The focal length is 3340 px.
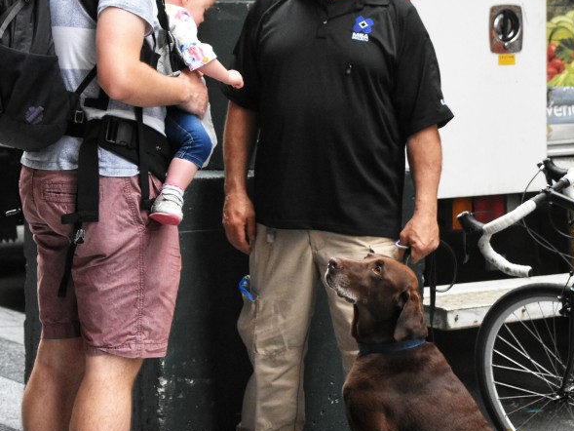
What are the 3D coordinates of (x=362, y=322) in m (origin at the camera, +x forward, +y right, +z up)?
(9.74, 0.22, -0.31)

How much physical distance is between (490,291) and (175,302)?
12.4ft

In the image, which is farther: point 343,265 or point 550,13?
point 550,13

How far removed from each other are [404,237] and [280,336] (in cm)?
58

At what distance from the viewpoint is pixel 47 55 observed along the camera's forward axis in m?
8.65

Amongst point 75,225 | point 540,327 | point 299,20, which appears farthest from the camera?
point 540,327

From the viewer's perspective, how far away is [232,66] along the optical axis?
11071mm

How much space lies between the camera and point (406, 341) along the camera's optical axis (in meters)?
9.69

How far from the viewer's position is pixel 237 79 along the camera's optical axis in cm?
966

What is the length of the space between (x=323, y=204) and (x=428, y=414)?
1142 millimetres

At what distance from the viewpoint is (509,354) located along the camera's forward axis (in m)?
12.7

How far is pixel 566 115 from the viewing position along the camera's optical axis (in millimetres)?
14952

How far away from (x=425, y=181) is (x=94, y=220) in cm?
199

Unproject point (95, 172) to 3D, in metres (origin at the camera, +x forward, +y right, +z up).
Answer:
(8.80, -0.51, 0.11)

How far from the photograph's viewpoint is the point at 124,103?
8.87 m

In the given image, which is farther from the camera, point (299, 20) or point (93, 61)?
point (299, 20)

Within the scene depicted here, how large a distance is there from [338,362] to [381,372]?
1.83 meters

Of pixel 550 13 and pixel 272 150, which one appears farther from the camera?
pixel 550 13

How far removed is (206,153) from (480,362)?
3.54 m

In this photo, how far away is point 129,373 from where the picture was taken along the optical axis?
901 centimetres

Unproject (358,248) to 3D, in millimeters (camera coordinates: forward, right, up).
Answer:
(10499, 224, -103)

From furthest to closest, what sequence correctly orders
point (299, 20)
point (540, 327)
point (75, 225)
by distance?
point (540, 327)
point (299, 20)
point (75, 225)

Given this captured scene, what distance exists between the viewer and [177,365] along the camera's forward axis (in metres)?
11.0
